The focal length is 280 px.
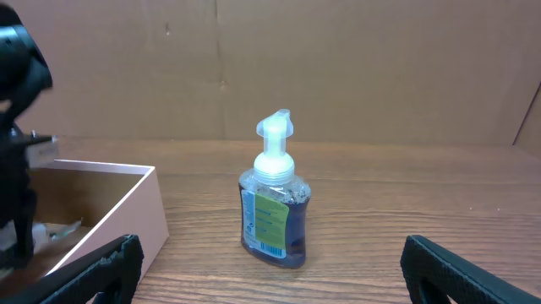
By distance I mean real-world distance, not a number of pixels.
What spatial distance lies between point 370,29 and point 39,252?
2.054 feet

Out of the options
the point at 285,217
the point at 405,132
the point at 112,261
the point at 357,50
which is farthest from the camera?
the point at 405,132

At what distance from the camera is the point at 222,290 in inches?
11.26

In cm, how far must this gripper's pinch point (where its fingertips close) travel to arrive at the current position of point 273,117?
19.2

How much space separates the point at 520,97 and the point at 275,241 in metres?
0.633

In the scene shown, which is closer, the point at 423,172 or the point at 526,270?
the point at 526,270

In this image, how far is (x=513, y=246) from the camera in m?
0.345

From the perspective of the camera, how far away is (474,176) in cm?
50.1

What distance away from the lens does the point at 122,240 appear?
88 mm

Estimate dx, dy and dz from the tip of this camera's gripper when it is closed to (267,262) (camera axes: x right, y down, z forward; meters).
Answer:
(0.000, 0.094, 0.222)

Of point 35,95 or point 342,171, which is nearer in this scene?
point 35,95

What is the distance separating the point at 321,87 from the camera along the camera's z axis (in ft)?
1.904

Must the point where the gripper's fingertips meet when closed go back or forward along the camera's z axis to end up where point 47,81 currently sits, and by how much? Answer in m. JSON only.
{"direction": "forward", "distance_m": 0.120}

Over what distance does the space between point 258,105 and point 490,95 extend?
1.624 ft

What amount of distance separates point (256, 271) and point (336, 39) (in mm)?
448

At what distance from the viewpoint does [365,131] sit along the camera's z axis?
2.039 ft

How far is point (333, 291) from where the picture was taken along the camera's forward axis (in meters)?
0.285

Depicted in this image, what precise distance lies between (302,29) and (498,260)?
1.544 feet

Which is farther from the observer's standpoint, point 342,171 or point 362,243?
point 342,171

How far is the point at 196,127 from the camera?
2.060ft

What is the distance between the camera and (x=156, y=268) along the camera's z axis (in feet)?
1.013

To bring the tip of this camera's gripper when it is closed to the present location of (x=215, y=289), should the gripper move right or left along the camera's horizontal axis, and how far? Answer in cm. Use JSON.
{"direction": "left", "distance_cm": 5.5}

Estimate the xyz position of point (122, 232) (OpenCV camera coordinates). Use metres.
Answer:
(-0.136, 0.077, 0.256)

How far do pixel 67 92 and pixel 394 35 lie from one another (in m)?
0.698

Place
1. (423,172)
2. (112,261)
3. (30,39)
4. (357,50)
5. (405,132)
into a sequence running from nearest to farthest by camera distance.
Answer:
(112,261), (30,39), (423,172), (357,50), (405,132)

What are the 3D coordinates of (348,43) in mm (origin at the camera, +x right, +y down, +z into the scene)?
(159, -212, 540)

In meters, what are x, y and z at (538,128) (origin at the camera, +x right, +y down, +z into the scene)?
(0.575, -0.047, 0.578)
